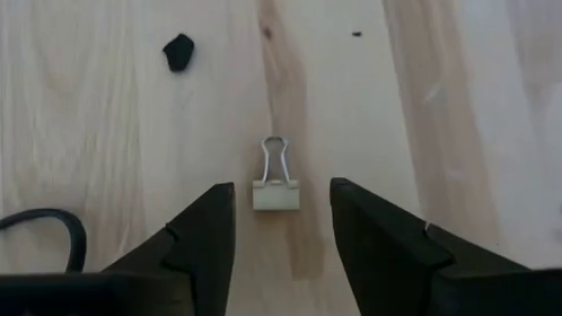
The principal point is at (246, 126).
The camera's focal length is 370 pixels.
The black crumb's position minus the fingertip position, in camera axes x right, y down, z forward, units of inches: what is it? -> [-1.4, -1.9, 1.1]
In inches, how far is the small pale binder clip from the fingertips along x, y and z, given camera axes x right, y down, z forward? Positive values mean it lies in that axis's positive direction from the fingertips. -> [0.0, 0.2, 0.9]
